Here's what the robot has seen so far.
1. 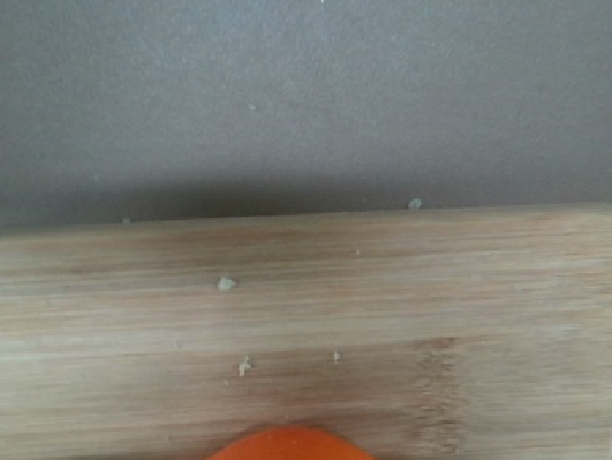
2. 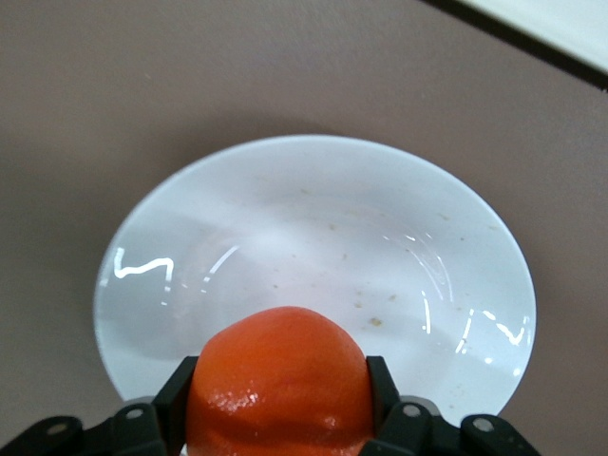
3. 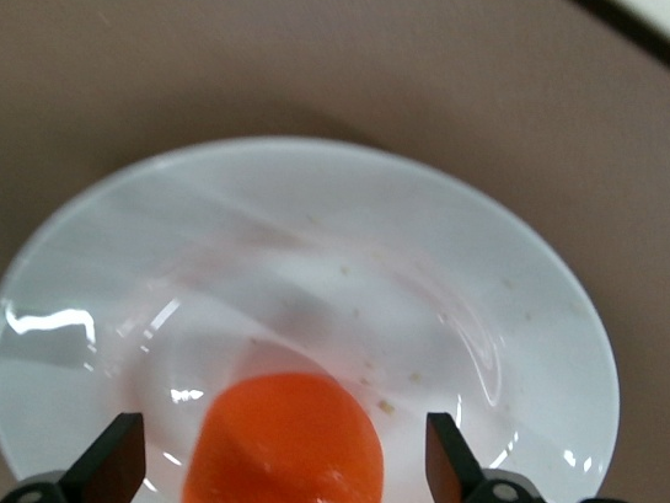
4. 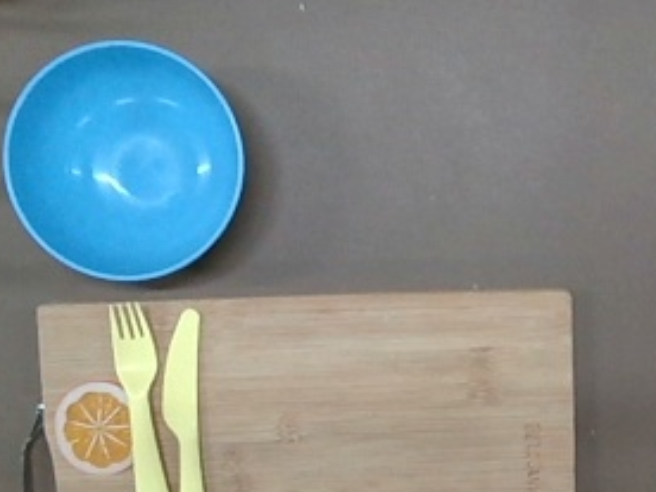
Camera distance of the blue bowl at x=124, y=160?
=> About 23.2 inches.
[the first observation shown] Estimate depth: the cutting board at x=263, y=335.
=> About 6.7 inches.
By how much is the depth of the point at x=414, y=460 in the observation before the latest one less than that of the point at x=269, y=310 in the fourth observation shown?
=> 14.5 inches.
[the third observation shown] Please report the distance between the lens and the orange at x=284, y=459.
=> About 6.3 inches.
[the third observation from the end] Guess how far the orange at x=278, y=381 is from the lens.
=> About 4.6 inches.
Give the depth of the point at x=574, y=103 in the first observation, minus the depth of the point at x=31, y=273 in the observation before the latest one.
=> 1.0 inches.
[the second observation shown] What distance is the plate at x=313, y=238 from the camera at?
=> About 7.8 inches.
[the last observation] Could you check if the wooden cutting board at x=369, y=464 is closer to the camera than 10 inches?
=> No.
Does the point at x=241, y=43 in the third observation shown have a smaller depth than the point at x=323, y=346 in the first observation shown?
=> Yes.
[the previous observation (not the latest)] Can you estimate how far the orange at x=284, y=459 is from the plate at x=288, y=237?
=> About 2.9 inches.
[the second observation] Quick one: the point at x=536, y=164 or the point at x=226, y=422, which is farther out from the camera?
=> The point at x=536, y=164.
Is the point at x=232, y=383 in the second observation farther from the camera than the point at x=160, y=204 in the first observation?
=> No.
